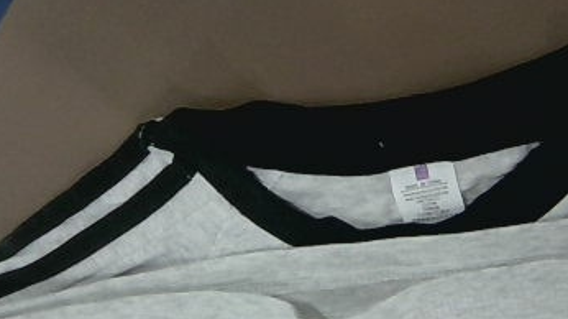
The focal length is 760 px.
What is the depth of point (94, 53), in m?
0.309
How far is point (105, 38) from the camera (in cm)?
30.5
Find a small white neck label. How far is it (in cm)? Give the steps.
Location: (424, 193)
Endpoints: (396, 202), (458, 185)
Apparent span = sqrt((458 - 396)^2 + (202 - 185)^2) = 64 px
Real span ≈ 2.5 cm
Depth = focal length * real span / apparent span = 760 * 2.5 / 64 = 29.7 cm
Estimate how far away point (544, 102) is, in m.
0.272
